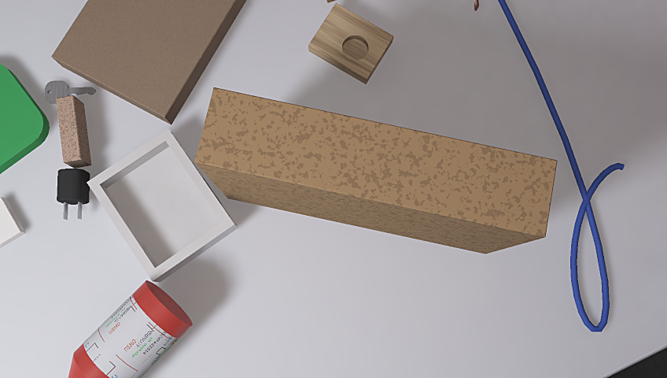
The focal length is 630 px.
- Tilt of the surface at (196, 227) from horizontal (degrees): 0
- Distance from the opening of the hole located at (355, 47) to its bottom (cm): 1
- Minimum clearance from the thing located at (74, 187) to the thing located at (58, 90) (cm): 7
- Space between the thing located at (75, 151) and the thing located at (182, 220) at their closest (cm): 2
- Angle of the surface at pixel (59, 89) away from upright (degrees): 90
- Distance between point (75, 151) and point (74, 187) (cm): 3
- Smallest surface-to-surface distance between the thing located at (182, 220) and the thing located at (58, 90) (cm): 8
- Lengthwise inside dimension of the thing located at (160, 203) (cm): 9
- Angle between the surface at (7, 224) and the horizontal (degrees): 0
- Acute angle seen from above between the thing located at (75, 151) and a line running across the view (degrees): 79
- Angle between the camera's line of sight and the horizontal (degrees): 80
